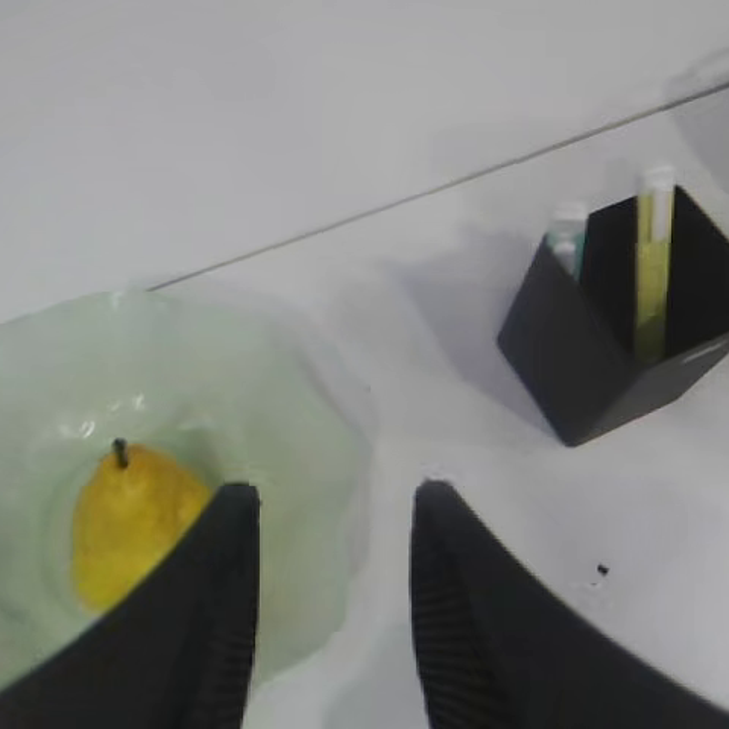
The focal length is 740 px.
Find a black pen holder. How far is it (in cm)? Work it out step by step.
Position in the image: (567, 333)
Opposite edges: (521, 379), (728, 241)
Span in the image = sqrt((728 - 521)^2 + (379 - 241)^2) = 249 px
Actual span ≈ 11.9 cm
Distance from the camera = focal length * actual span / span in the image = 740 * 11.9 / 249 = 35.4 cm
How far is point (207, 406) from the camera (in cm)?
39.2
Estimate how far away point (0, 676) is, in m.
0.333
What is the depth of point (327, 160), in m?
0.481
